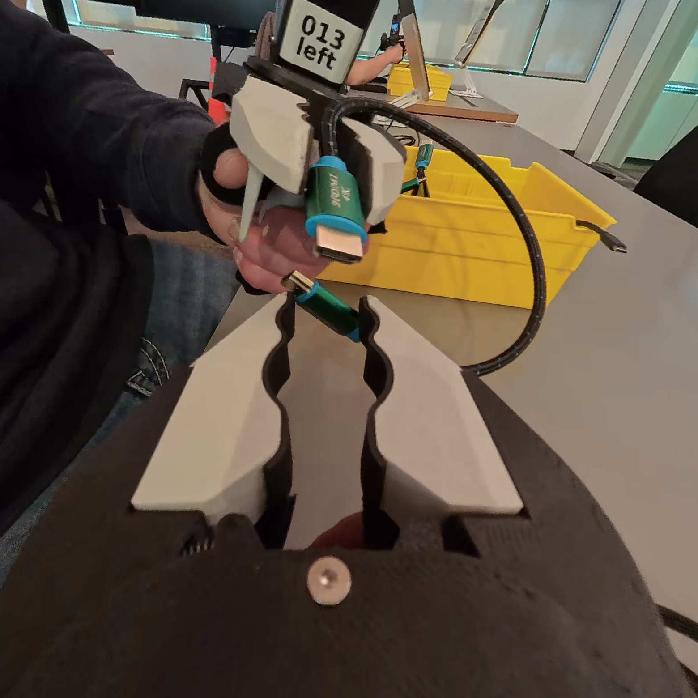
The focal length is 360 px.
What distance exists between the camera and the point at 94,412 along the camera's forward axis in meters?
0.23

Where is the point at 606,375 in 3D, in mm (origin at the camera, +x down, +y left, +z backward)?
(22, -217, -322)

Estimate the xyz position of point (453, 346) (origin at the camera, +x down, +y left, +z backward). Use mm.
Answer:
(-3, -91, -326)

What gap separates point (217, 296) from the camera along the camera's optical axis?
0.36m

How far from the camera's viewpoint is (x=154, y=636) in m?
0.04

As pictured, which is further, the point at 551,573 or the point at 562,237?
the point at 562,237

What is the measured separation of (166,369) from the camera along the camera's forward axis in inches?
11.14

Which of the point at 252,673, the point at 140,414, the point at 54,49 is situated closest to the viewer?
the point at 252,673

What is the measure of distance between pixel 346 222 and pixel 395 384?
49mm

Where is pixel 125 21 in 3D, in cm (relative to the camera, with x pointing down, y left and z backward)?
(-344.7, 235.1, -349.5)

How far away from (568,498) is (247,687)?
58 mm

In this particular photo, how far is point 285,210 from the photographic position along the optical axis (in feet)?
0.62

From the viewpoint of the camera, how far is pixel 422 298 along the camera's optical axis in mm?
380

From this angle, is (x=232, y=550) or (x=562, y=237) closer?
(x=232, y=550)

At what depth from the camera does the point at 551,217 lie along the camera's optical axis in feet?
1.02

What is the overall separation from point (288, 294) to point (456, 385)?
0.218 feet

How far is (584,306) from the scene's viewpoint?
1.338 feet

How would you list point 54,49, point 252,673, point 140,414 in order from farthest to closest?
point 54,49 > point 140,414 > point 252,673

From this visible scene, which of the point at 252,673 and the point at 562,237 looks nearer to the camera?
the point at 252,673

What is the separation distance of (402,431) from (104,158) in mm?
333

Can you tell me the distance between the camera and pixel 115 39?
3.44 meters

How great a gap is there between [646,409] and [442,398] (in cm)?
29.4

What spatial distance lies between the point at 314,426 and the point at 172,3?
399.7 cm
